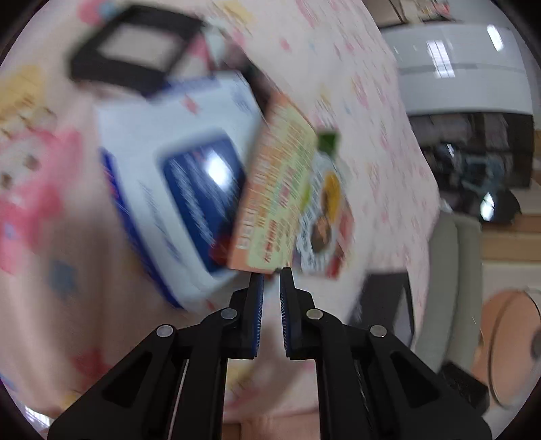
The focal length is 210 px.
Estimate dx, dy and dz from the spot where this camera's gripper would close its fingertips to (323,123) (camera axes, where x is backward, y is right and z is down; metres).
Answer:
(-0.108, 0.070, -0.159)

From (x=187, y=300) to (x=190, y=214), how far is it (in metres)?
0.048

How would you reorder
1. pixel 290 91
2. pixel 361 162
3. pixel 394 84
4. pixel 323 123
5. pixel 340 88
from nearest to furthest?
pixel 290 91
pixel 323 123
pixel 340 88
pixel 361 162
pixel 394 84

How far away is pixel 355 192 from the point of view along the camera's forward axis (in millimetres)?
309

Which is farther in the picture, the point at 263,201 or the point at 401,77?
the point at 401,77

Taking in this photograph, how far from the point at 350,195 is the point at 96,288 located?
31.4cm

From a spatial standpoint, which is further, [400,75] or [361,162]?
[400,75]

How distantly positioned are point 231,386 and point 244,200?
175 mm

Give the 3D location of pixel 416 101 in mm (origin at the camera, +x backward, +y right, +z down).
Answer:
(-1207, 1244, -1006)

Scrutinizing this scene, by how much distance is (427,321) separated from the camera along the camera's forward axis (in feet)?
2.319

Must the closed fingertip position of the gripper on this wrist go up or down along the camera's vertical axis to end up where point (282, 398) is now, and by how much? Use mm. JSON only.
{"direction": "down", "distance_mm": 226}

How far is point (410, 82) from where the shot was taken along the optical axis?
112.6 centimetres

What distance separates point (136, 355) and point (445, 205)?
169.6 cm

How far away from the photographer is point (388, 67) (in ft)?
1.810

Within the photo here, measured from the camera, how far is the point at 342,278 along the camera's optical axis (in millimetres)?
289

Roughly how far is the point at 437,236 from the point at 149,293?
1459 millimetres

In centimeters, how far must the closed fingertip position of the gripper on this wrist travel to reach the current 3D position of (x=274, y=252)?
2.0

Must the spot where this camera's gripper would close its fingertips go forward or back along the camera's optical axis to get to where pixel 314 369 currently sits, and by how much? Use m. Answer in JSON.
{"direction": "forward", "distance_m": 0.136}

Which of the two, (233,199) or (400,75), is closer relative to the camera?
(233,199)

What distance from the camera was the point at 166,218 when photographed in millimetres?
93

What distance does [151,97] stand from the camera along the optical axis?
0.080 m

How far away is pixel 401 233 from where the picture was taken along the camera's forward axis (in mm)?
644

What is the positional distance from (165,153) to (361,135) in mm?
357

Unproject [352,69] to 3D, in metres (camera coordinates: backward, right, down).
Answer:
(-0.329, 0.178, -0.319)

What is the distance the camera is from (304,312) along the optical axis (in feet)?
0.259

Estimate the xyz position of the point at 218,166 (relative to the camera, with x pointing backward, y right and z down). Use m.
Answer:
(-0.105, -0.027, -0.029)

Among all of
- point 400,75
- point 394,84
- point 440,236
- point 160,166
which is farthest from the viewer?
point 400,75
